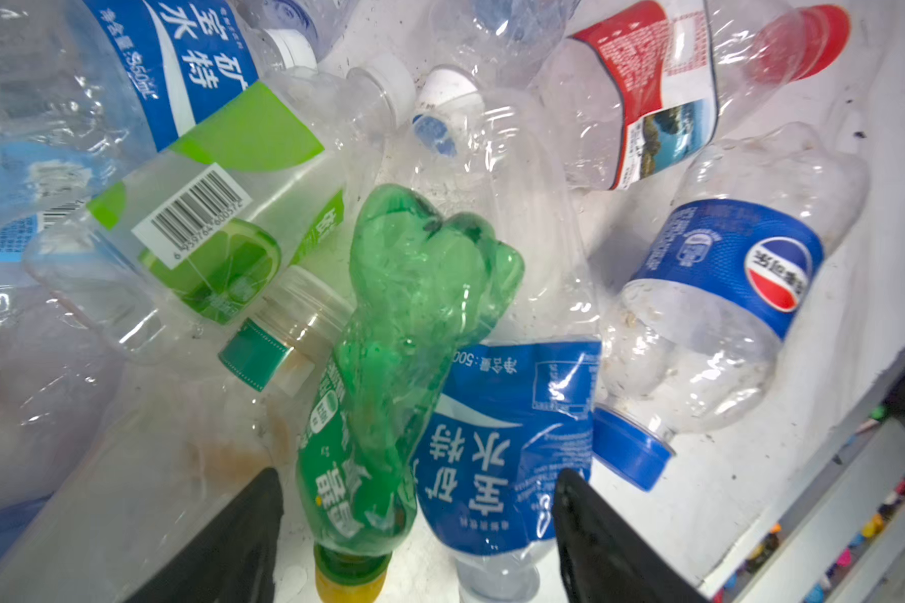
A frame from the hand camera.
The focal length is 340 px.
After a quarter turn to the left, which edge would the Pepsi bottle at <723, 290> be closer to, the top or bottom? Top.
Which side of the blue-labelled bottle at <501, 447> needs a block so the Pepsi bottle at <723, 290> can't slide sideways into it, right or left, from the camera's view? Right.
